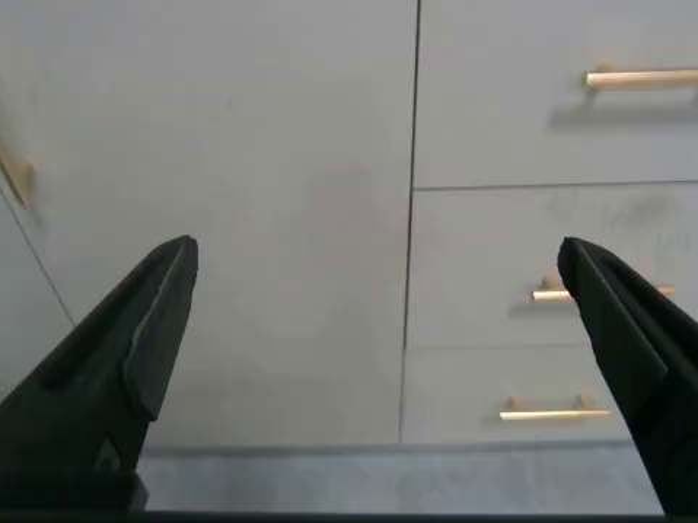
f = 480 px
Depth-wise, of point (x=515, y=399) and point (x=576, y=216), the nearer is point (x=576, y=216).
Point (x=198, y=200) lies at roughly 51.1 centimeters from the camera.
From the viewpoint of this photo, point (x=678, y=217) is 50.6 centimeters away.
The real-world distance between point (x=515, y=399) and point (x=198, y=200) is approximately 54.6 centimeters.
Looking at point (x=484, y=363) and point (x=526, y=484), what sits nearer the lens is point (x=484, y=363).
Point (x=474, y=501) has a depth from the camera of 76.5 centimeters.
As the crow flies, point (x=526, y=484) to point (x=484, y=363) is 26.6 centimeters.
